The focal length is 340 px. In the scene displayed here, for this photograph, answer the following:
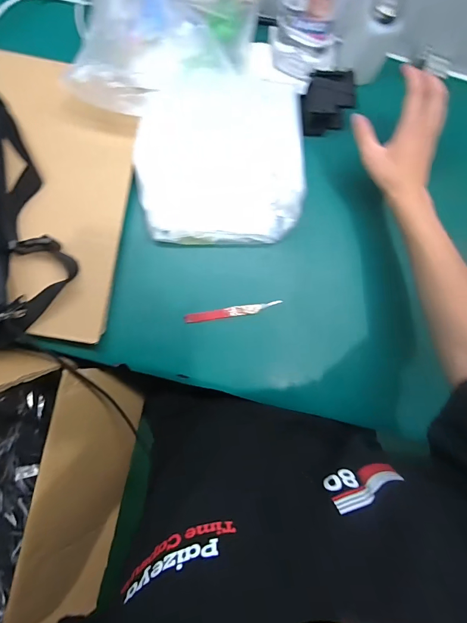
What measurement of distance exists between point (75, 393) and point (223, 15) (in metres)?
0.574

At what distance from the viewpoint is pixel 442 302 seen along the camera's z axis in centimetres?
41.7

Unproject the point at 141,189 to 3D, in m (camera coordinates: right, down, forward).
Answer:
(-0.131, -0.174, 0.488)

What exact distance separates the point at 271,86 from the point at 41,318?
1.589 ft

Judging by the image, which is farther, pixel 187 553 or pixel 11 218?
pixel 11 218

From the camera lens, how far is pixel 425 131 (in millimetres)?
432

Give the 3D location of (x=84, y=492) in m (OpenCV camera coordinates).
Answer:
(-0.248, 0.302, 0.573)

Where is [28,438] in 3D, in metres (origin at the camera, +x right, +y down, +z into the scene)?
(-0.345, 0.213, 0.578)

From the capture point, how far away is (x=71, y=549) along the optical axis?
1.865ft

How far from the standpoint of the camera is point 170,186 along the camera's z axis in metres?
0.502

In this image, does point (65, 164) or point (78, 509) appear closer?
point (65, 164)

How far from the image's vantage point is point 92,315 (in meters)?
0.478

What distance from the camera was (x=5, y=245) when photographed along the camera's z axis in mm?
440

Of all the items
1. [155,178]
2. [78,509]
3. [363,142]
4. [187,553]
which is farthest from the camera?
[78,509]

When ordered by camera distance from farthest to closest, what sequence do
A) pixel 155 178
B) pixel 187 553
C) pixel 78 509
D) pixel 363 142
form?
pixel 78 509, pixel 155 178, pixel 363 142, pixel 187 553

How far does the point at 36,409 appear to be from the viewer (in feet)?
1.879

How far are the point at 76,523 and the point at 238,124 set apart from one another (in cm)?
69.7

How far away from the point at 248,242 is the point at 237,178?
10.2 cm

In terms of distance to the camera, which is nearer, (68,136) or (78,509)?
(68,136)

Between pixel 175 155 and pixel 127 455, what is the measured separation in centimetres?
53.6

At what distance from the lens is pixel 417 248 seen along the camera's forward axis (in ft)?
1.445

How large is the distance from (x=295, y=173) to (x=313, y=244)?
0.110 meters

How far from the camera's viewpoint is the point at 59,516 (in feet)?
1.750
